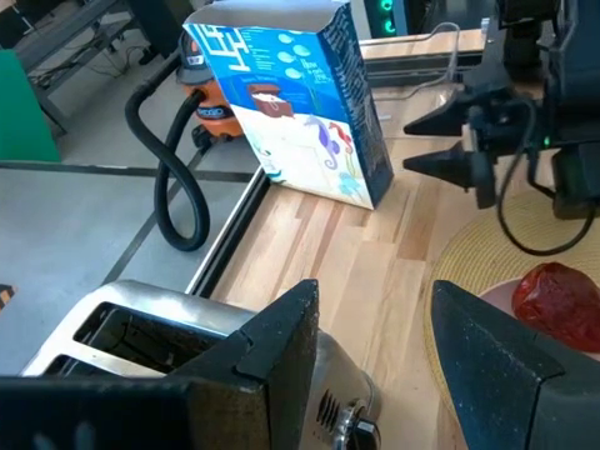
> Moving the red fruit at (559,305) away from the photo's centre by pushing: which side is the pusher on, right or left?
Left
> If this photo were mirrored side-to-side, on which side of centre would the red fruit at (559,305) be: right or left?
Left
